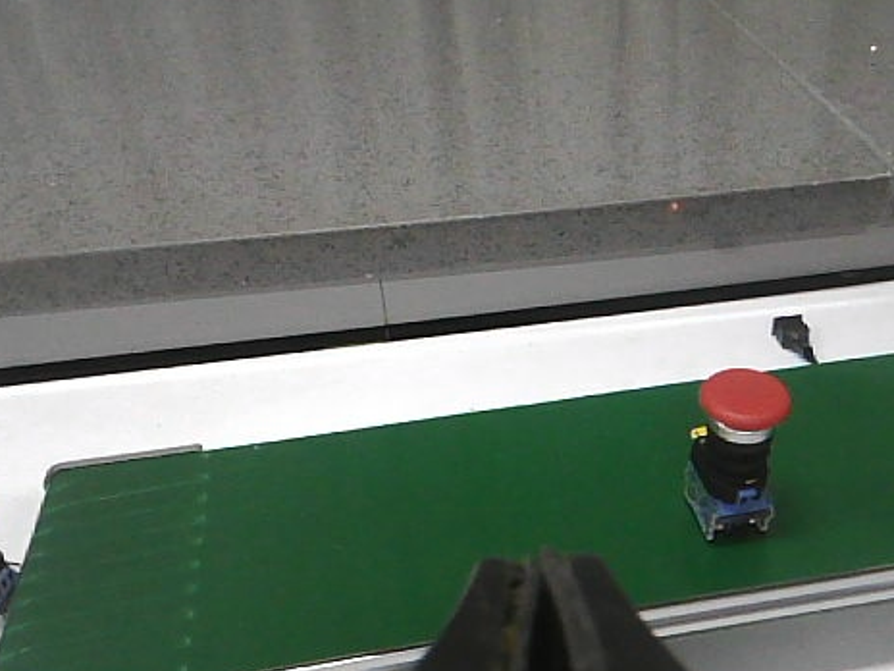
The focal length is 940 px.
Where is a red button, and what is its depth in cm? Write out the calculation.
Location: (744, 398)
Opposite edges: (700, 400), (790, 400)
Size in pixels = 790 - 700 = 90 px
Real size ≈ 3.8 cm
Distance from the camera = focal length × real size / size in pixels = 940 × 3.8 / 90 = 39.7 cm
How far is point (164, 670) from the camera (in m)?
0.389
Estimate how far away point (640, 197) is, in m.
0.649
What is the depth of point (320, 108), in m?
0.791
